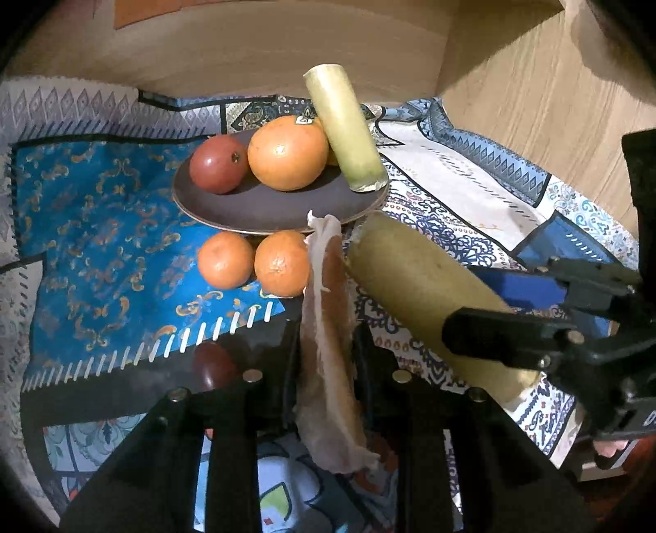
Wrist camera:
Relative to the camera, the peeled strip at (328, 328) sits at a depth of 3.7 inches.
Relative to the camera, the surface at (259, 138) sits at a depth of 6.8 inches.
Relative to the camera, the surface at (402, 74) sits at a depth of 13.0 inches.
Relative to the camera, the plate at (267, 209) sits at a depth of 7.4 inches.
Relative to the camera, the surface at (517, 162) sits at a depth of 11.3 inches.
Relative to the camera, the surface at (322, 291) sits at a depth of 4.0 inches.
